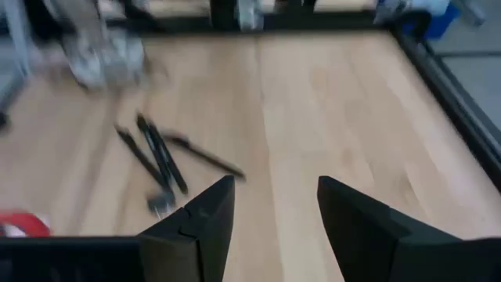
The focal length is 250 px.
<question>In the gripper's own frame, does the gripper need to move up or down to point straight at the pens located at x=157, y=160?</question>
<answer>Down.</answer>
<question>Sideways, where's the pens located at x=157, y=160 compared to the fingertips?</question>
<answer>14.0 cm left.</answer>
